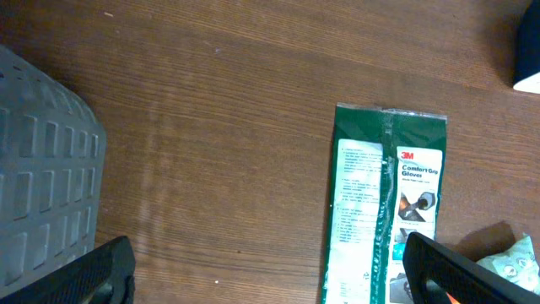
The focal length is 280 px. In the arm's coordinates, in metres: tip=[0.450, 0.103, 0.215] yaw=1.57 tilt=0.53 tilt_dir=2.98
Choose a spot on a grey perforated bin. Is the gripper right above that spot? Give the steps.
Grey perforated bin: pixel (53, 139)
Spot straight below the gripper: (251, 194)
Gap right in the image ≈ -0.151 m
Gap up in the image ≈ 0.050 m
Image right, in the arm's axes = (cos(yaw), sin(yaw)) = (cos(1.57), sin(1.57)) = (0.001, 1.000)
Image up, in the arm's axes = (-sin(yaw), cos(yaw)) = (-1.000, 0.001)
Move = gap right × image right + gap up × image up = -0.151 × (0.001, 1.000) + 0.050 × (-1.000, 0.001) = (-0.050, -0.151) m
Goal = tip + move = (0.450, 0.103) + (-0.050, -0.151) = (0.400, -0.048) m
Length of the move = √((-0.050)² + (-0.151)²) = 0.159 m
Lined up (within 0.02 m)? 0.159 ≥ 0.02, so no
